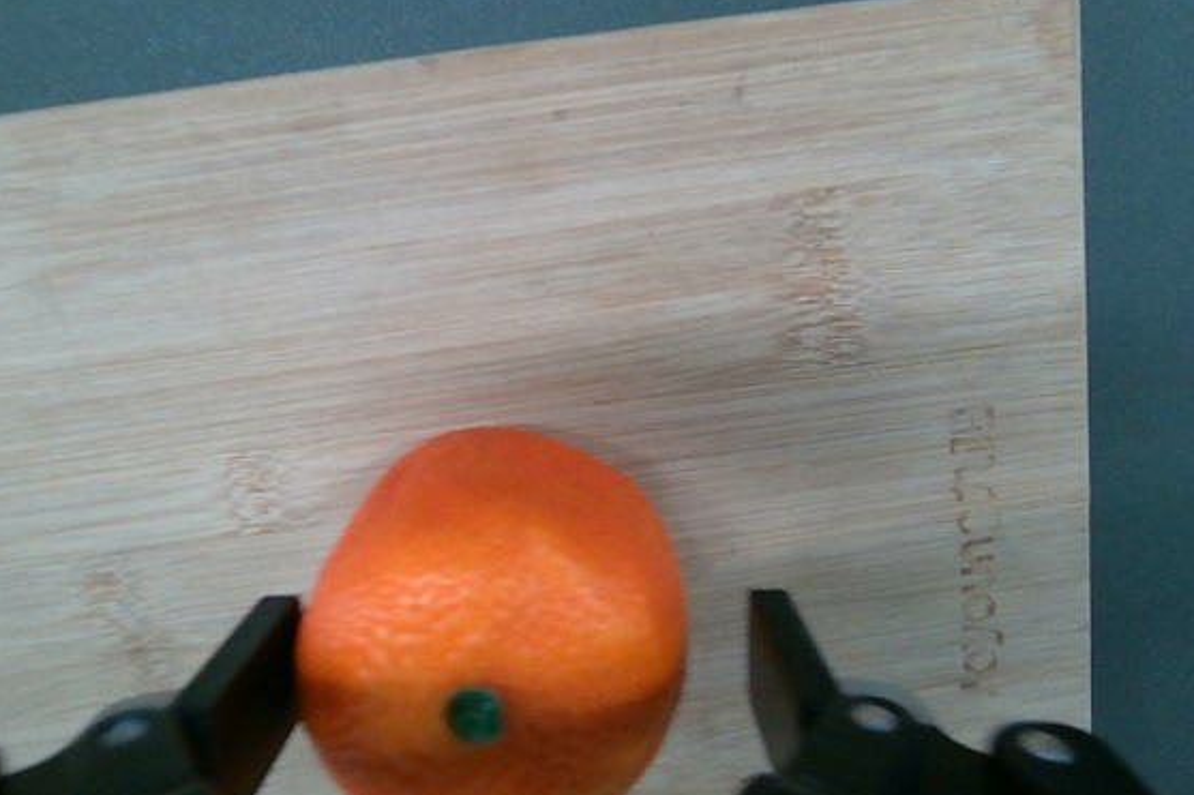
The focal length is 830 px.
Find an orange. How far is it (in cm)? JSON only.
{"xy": [494, 639], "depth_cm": 12.1}
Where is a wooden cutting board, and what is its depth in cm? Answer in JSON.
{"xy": [759, 256], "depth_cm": 17.0}
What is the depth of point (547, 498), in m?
0.139
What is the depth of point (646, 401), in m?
0.175
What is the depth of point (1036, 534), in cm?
18.4
